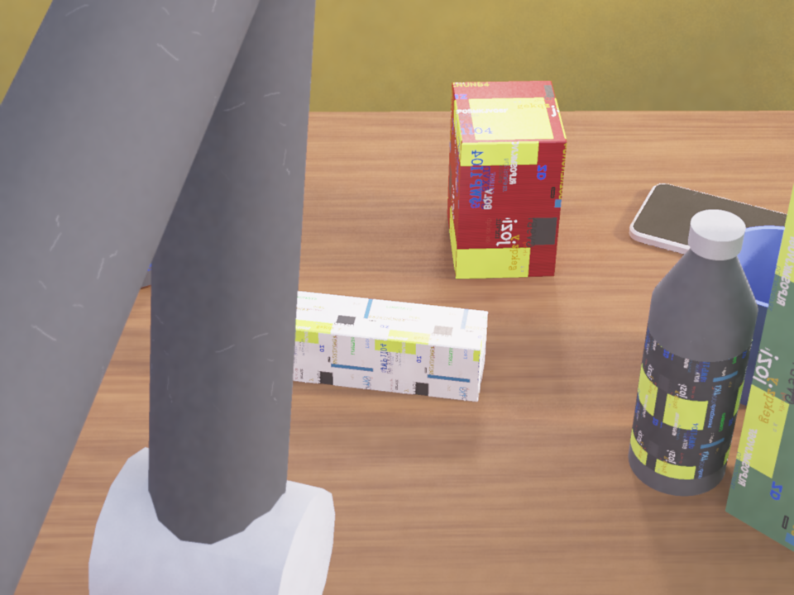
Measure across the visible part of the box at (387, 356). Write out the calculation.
True size ≈ 5.9 cm
Edges: (384, 390), (394, 302)
Size in pixels = √((394 - 384)² + (390 - 302)²) = 89 px
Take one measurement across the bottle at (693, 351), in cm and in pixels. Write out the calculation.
True size ≈ 6.0 cm
Edges: (644, 342), (747, 362)
Size in pixels = √((747 - 644)² + (362 - 342)²) = 105 px
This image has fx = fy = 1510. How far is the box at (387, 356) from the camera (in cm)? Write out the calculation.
Depth = focal length · true size / size in pixels = 1510 · 5.9 / 89 = 100.1 cm
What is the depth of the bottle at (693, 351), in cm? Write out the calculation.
Depth = focal length · true size / size in pixels = 1510 · 6.0 / 105 = 86.3 cm
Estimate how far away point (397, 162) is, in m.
1.218
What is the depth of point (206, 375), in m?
0.607
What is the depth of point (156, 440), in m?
0.635
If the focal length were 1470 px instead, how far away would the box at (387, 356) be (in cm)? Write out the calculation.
Depth = focal length · true size / size in pixels = 1470 · 5.9 / 89 = 97.4 cm
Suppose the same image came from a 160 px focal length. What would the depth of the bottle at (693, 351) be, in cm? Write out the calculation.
Depth = focal length · true size / size in pixels = 160 · 6.0 / 105 = 9.1 cm
